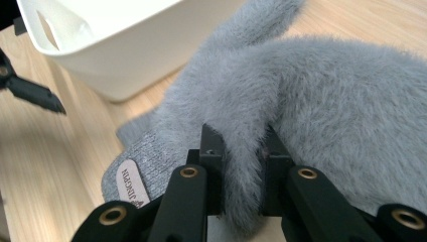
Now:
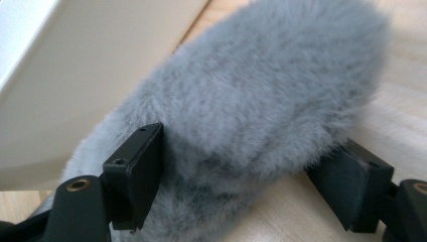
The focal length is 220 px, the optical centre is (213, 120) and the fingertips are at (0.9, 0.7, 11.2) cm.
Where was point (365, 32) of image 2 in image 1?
[349, 78]
